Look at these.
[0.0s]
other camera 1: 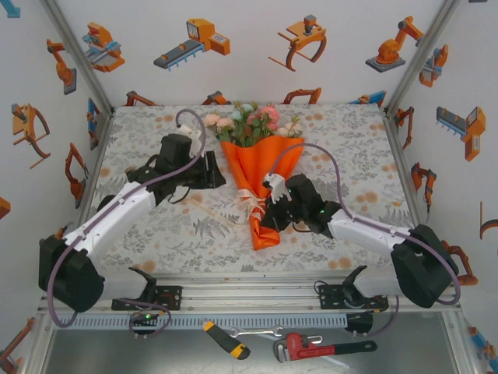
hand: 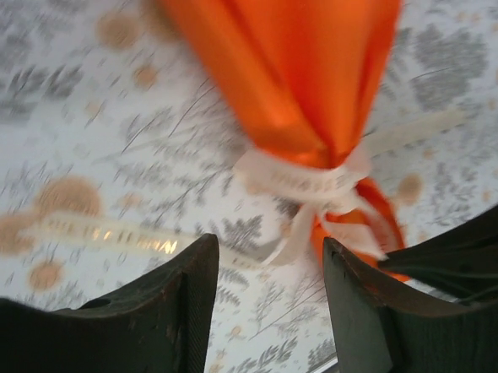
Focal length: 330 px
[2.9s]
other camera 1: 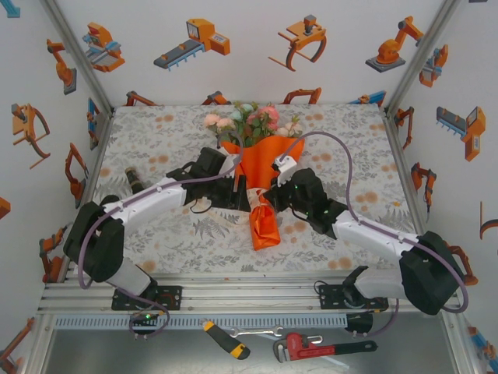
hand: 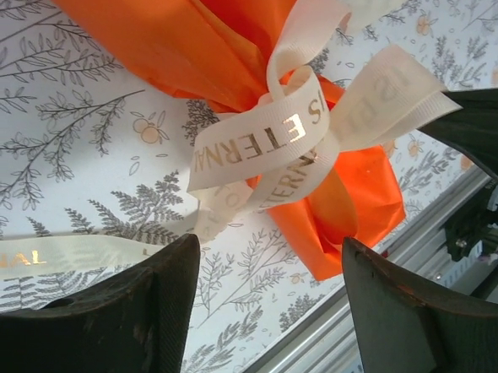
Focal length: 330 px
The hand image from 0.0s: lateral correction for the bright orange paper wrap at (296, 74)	Right.
